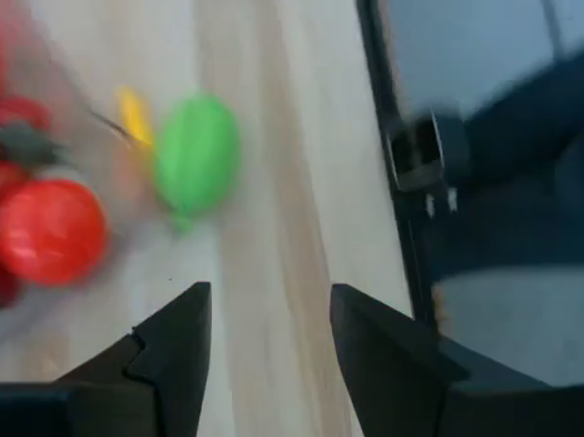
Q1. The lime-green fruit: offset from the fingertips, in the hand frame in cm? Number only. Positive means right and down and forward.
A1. [-3.1, -2.3, +13.0]

